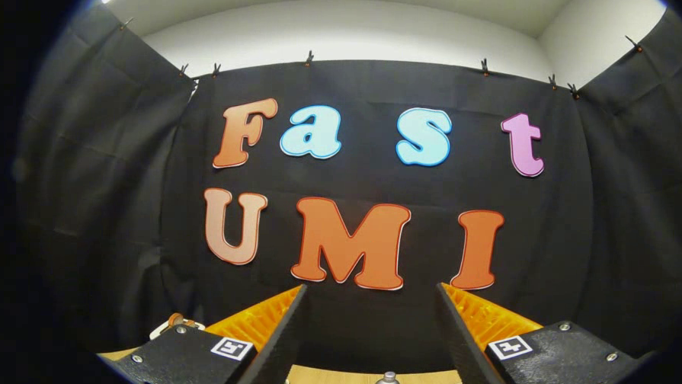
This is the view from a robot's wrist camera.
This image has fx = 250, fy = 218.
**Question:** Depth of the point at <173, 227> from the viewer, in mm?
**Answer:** 856 millimetres.

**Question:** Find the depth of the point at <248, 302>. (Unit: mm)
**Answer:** 751 millimetres.

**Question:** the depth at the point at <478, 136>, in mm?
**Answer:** 711 millimetres.

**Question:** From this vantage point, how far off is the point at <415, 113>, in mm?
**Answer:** 769 millimetres.

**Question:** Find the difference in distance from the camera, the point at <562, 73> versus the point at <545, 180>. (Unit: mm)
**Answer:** 581 millimetres.

